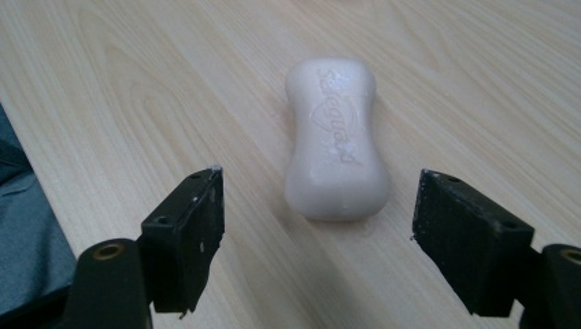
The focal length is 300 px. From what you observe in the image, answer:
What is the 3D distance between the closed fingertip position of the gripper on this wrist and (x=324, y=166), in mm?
25

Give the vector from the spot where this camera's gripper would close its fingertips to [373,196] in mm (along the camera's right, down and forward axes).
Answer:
(29, 6, 24)

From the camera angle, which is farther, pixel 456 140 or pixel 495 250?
pixel 456 140

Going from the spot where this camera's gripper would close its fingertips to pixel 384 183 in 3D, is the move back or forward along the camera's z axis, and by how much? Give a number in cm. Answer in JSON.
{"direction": "forward", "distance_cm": 2.6}

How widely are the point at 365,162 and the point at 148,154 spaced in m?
0.119

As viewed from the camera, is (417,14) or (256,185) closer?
(256,185)

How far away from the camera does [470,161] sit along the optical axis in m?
0.170

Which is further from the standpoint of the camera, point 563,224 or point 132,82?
point 132,82

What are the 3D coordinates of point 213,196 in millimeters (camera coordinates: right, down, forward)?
(-22, 9, 87)

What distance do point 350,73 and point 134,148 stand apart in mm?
126

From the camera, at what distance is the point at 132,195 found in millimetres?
158

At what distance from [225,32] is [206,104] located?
6.0cm

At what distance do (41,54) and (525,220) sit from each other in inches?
12.13

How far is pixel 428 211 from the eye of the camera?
0.299ft

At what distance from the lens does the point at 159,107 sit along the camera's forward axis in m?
0.180

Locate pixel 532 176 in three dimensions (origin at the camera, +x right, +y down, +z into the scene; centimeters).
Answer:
(13.8, 0.6, 16.7)

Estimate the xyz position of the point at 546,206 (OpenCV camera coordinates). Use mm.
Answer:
(140, 22, 161)

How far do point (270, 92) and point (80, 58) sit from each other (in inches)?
5.03

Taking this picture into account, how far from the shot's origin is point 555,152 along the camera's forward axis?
17.3 centimetres

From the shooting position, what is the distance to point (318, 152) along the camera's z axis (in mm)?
138

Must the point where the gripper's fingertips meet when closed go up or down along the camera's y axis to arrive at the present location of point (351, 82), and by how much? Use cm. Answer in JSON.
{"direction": "up", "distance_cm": 5.0}

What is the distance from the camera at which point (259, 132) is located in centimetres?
17.5

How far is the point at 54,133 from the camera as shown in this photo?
17.1 cm

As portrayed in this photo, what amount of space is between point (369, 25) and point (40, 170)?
8.81 inches

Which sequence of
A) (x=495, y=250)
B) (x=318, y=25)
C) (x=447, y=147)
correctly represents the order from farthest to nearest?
(x=318, y=25)
(x=447, y=147)
(x=495, y=250)

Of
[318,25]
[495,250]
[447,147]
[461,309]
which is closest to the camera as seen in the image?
[495,250]

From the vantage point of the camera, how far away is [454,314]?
0.459ft
